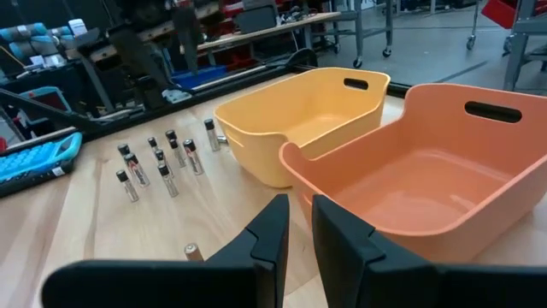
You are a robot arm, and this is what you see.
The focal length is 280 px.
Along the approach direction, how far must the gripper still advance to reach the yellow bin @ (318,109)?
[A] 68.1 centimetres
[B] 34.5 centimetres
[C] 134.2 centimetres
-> B
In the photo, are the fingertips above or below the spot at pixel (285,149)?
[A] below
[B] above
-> A
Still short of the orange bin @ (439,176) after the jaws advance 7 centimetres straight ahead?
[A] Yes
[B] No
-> A
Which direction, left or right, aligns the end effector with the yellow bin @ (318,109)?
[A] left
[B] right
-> B
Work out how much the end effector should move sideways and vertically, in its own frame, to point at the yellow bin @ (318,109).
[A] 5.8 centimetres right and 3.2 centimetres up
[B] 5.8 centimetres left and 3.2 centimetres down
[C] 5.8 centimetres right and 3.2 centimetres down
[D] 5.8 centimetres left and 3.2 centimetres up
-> C
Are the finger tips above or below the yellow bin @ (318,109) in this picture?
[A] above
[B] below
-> B
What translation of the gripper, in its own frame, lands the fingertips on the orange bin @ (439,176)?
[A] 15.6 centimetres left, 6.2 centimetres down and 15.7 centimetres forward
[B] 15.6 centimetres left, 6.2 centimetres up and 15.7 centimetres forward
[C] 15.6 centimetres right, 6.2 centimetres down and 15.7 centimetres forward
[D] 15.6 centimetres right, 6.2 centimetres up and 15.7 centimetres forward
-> C
